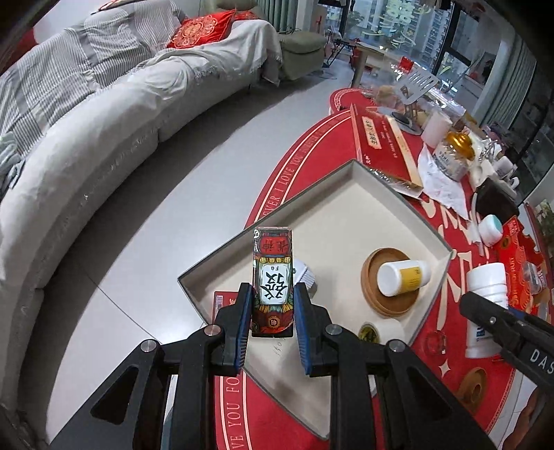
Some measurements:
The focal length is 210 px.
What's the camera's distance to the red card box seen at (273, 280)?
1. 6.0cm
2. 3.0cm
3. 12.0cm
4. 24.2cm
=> 3. 12.0cm
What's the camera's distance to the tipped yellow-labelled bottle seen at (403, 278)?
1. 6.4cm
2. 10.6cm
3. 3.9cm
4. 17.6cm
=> 4. 17.6cm
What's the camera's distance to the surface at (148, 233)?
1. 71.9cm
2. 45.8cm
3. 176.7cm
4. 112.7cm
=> 1. 71.9cm
